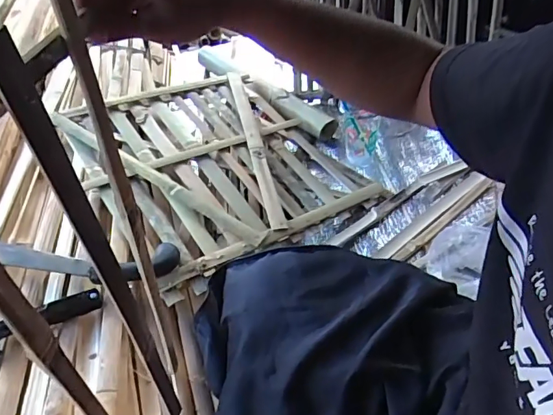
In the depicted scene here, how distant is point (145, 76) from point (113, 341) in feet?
2.380

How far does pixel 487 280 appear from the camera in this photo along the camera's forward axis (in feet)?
1.319

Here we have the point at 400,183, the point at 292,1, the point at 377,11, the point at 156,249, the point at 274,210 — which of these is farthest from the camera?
the point at 377,11

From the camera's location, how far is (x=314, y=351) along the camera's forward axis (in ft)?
1.896

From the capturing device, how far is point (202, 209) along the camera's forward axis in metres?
0.831

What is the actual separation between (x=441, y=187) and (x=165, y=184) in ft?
1.819

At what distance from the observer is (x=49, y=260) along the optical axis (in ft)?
2.336

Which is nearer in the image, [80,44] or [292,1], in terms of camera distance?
[80,44]

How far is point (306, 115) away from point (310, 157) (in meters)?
0.128

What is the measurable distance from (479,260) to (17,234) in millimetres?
792

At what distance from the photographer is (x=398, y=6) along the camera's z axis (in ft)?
3.549

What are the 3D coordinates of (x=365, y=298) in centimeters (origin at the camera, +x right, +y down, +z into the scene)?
(11.3, 11.5, 58.9)

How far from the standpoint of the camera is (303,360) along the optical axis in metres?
0.577

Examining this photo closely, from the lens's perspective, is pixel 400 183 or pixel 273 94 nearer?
pixel 400 183

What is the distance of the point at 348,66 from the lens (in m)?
0.469

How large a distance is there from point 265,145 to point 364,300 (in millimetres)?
508

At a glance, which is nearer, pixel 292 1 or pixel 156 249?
pixel 292 1

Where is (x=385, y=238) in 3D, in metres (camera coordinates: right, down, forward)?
(0.212, 0.061, 0.899)

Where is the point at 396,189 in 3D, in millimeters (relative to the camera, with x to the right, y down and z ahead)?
(252, -39, 977)

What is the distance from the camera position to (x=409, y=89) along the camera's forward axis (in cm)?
47.3

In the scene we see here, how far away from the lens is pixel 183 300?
731mm

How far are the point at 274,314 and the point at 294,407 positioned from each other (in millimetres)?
115

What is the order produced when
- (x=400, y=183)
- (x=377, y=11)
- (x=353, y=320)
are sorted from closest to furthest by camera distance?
1. (x=353, y=320)
2. (x=400, y=183)
3. (x=377, y=11)
